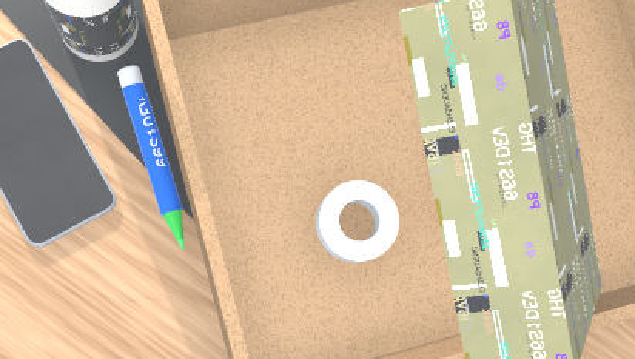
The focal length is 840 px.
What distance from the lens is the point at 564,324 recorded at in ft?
1.477

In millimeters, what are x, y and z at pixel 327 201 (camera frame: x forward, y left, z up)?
(646, -8, -17)

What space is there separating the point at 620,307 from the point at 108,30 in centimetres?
40.1

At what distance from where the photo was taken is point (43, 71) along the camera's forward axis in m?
0.647

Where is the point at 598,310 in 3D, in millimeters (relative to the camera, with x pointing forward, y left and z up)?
(576, -192, -90)

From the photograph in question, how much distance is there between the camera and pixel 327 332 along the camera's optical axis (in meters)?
0.649

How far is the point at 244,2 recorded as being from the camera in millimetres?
630

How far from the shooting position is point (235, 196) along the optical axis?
65.6cm

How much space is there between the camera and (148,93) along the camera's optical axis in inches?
26.07

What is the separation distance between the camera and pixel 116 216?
646mm

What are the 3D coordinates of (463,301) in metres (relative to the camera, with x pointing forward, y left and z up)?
(0.470, -0.081, -0.068)

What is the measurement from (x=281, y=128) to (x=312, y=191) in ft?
0.183

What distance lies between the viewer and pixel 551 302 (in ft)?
1.480

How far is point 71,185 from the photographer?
637mm
